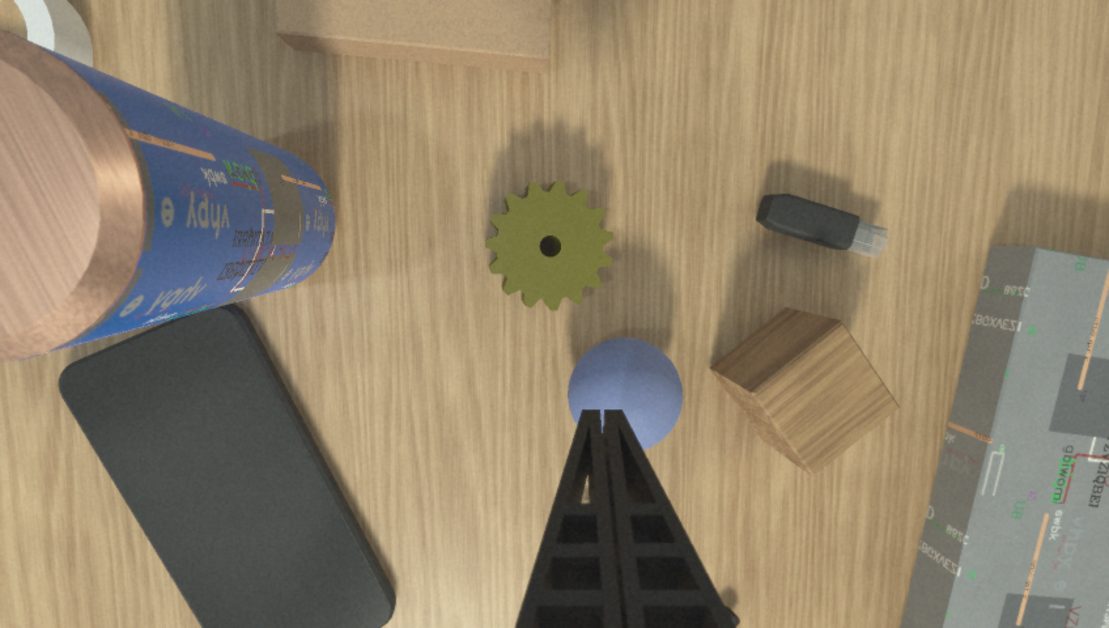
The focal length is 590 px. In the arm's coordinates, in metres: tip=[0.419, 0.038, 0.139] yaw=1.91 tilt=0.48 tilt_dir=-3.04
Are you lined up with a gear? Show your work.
Gear: pixel (569, 247)
Going straight down, the gripper lands at: (552, 351)
Offset right in the picture: about 0.004 m
Offset up in the picture: about 0.042 m
Picture right, in the arm's axes = (cos(yaw), sin(yaw)) = (cos(1.91), sin(1.91)) = (-0.333, 0.943)
Picture up, in the arm's axes = (-sin(yaw), cos(yaw)) = (-0.943, -0.333)
Move = offset right * picture right + offset up * picture up = 0.004 * (-0.333, 0.943) + 0.042 * (-0.943, -0.333) = (-0.041, -0.010) m
Target = tip + move = (0.419, 0.038) + (-0.041, -0.010) = (0.378, 0.028) m
Length of the move = sqrt((-0.041)^2 + (-0.010)^2) = 0.042 m
Lined up (within 0.02 m)? 0.042 >= 0.02, so no
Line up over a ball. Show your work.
Ball: pixel (628, 386)
Going straight down, the gripper lands at: (552, 351)
Offset right in the picture: about 0.021 m
Offset up in the picture: about -0.005 m
Picture right, in the arm's axes = (cos(yaw), sin(yaw)) = (cos(1.91), sin(1.91)) = (-0.333, 0.943)
Picture up, in the arm's axes = (-sin(yaw), cos(yaw)) = (-0.943, -0.333)
Move = offset right * picture right + offset up * picture up = 0.021 * (-0.333, 0.943) + (-0.005) * (-0.943, -0.333) = (-0.002, 0.021) m
Target = tip + move = (0.419, 0.038) + (-0.002, 0.021) = (0.417, 0.059) m
Length of the move = sqrt((-0.002)^2 + 0.021^2) = 0.021 m
Lined up to begin with (within 0.02 m)? 0.021 >= 0.02, so no
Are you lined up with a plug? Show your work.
Plug: pixel (820, 224)
Going straight down, the gripper lands at: (552, 351)
Offset right in the picture: about 0.105 m
Offset up in the picture: about 0.050 m
Picture right, in the arm's axes = (cos(yaw), sin(yaw)) = (cos(1.91), sin(1.91)) = (-0.333, 0.943)
Picture up, in the arm's axes = (-sin(yaw), cos(yaw)) = (-0.943, -0.333)
Move = offset right * picture right + offset up * picture up = 0.105 * (-0.333, 0.943) + 0.050 * (-0.943, -0.333) = (-0.082, 0.082) m
Target = tip + move = (0.419, 0.038) + (-0.082, 0.082) = (0.337, 0.120) m
Length of the move = sqrt((-0.082)^2 + 0.082^2) = 0.116 m
Lined up (within 0.02 m)? 0.116 >= 0.02, so no
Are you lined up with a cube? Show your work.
Cube: pixel (804, 387)
Going straight down, the gripper lands at: (552, 351)
Offset right in the picture: about 0.085 m
Offset up in the picture: about -0.008 m
Picture right, in the arm's axes = (cos(yaw), sin(yaw)) = (cos(1.91), sin(1.91)) = (-0.333, 0.943)
Picture up, in the arm's axes = (-sin(yaw), cos(yaw)) = (-0.943, -0.333)
Move = offset right * picture right + offset up * picture up = 0.085 * (-0.333, 0.943) + (-0.008) * (-0.943, -0.333) = (-0.021, 0.083) m
Target = tip + move = (0.419, 0.038) + (-0.021, 0.083) = (0.398, 0.121) m
Length of the move = sqrt((-0.021)^2 + 0.083^2) = 0.086 m
Lined up (within 0.02 m)? 0.086 >= 0.02, so no
